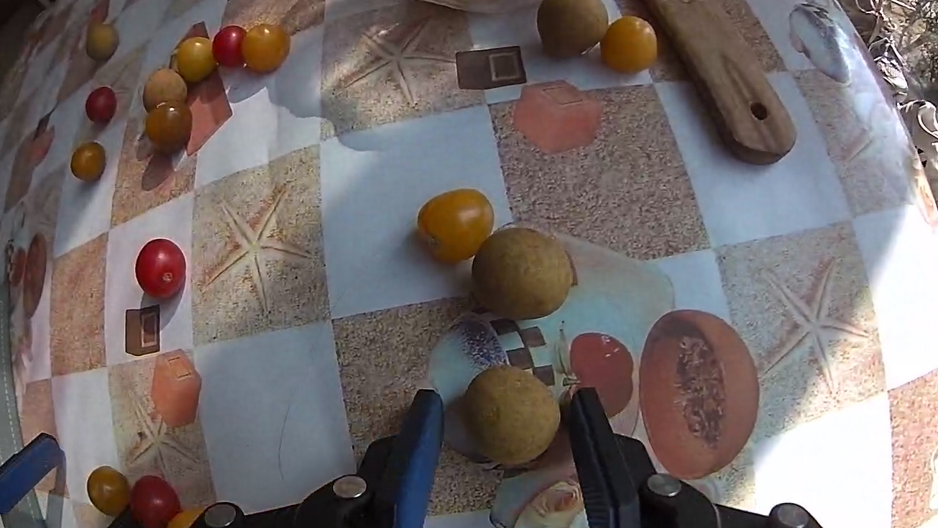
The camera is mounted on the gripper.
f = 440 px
Input: Which way, left or right, should the view swing so the shot moves off the green-brown fruit at (508, 409) and onto the brown fruit at (169, 124)?
Output: Left
Input: In the picture, is moving to the red tomato at (161, 266) from the centre a move towards or away from the left edge?
Output: Towards
Input: A lid slides in horizontally and hides the green-brown fruit at (508, 409) only after hiding the brown fruit at (169, 124). From which side of the image does it enter: left or right?
Output: Left
Input: The gripper is over the red tomato at (161, 266) and must go to the yellow tomato at (456, 221). Which way across the image should it move, right or left?
Output: Right
